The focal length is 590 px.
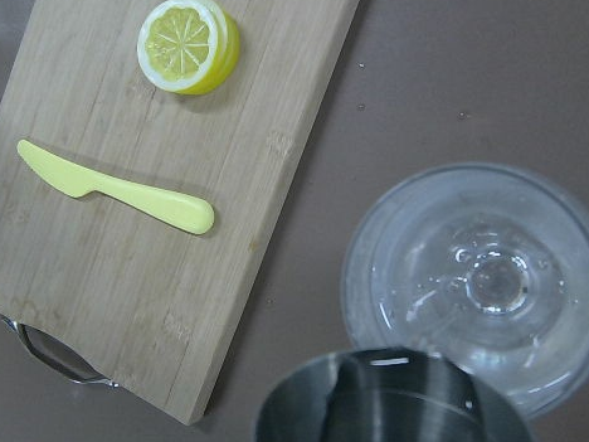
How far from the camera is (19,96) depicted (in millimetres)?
444

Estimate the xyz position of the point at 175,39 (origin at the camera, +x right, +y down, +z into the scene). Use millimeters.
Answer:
(-73, -112, 369)

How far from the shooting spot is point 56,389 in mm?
433

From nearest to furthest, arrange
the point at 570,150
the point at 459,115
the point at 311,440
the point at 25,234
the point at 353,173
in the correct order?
the point at 311,440 < the point at 570,150 < the point at 459,115 < the point at 353,173 < the point at 25,234

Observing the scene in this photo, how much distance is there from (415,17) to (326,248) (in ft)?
0.49

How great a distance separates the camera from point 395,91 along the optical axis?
348 millimetres

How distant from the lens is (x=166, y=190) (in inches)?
14.97

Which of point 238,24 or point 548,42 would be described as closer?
point 548,42

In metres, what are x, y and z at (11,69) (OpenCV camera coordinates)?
(-0.210, -0.113, 0.449)

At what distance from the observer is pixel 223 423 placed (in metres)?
0.38

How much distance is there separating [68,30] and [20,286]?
0.19 metres

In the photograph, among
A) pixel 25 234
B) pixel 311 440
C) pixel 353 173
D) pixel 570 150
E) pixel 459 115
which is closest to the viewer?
pixel 311 440

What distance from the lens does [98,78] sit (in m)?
0.42

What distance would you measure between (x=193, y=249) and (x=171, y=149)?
2.68 inches

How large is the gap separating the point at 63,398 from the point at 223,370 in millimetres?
133

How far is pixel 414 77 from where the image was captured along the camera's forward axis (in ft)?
1.13

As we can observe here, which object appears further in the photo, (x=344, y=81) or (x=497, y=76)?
(x=344, y=81)

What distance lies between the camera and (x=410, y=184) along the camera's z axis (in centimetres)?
16.8

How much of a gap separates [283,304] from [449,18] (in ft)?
0.65

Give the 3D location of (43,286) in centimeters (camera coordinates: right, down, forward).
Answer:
(-17.7, 4.6, 42.3)

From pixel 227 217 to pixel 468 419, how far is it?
0.23 m

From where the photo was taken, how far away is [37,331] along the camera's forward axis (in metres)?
0.44

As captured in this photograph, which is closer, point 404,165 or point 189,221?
point 404,165
